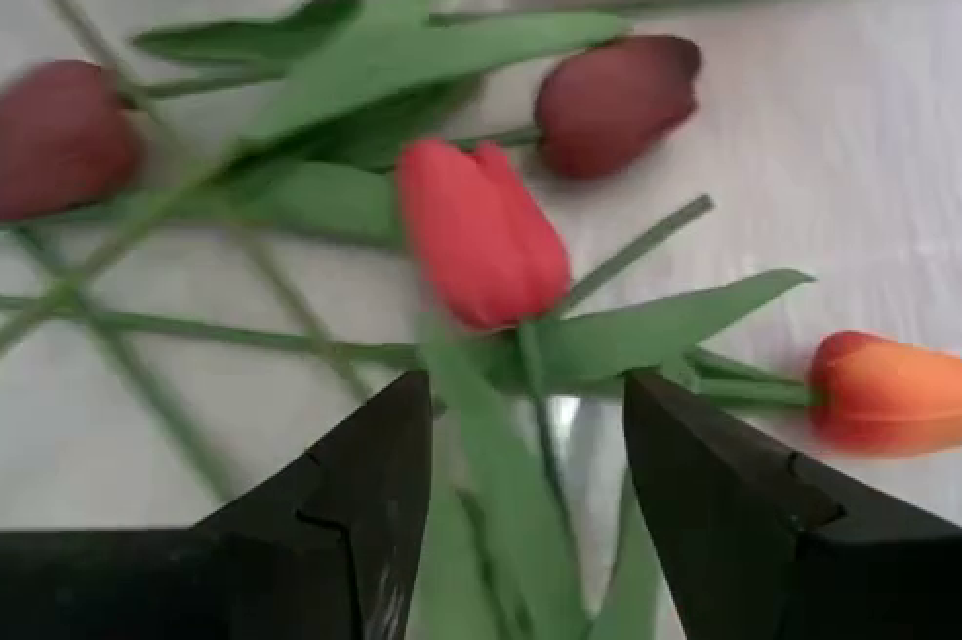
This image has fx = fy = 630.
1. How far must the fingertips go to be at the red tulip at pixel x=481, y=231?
4.6cm
